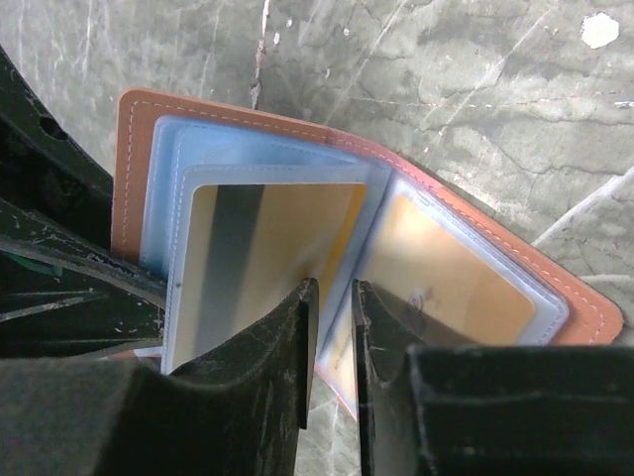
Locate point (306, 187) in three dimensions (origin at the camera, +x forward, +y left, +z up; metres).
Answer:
(0.127, 0.003, 0.015)

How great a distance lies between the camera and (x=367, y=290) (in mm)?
131

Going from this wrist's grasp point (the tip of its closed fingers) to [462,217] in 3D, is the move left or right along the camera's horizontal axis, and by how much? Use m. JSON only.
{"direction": "right", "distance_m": 0.035}

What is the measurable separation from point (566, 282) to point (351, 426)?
116 mm

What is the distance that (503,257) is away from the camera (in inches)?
4.43

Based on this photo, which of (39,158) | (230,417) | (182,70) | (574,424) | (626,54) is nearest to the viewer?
(574,424)

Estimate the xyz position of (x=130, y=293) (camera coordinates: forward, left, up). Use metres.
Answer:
(0.133, 0.056, -0.016)

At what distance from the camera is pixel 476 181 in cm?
11.7

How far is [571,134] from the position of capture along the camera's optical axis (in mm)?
97

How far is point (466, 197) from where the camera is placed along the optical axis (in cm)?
12.1

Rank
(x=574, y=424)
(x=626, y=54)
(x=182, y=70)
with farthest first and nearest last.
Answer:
(x=182, y=70)
(x=626, y=54)
(x=574, y=424)

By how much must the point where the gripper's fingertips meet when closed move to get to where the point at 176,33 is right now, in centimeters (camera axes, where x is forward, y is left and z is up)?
(6.7, 7.5, 11.9)

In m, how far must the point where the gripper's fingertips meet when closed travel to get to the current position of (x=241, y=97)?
0.096

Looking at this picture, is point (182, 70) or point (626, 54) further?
point (182, 70)

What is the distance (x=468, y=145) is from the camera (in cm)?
11.7

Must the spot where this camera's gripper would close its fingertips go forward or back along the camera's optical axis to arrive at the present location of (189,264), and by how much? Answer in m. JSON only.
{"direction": "back", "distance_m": 0.033}

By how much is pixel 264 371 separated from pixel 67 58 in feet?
1.153

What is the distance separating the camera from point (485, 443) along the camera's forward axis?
0.029 meters

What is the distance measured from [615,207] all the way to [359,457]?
0.145 metres

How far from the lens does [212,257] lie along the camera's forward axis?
12.0cm

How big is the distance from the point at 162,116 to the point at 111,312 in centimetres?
6.3

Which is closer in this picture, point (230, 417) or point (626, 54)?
point (230, 417)

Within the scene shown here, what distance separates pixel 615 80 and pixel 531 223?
38 mm

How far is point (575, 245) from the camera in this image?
10.2 centimetres

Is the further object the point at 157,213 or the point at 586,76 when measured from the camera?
the point at 157,213

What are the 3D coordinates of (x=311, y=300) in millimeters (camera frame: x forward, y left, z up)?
(142, 1, -21)

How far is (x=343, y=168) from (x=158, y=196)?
55 mm
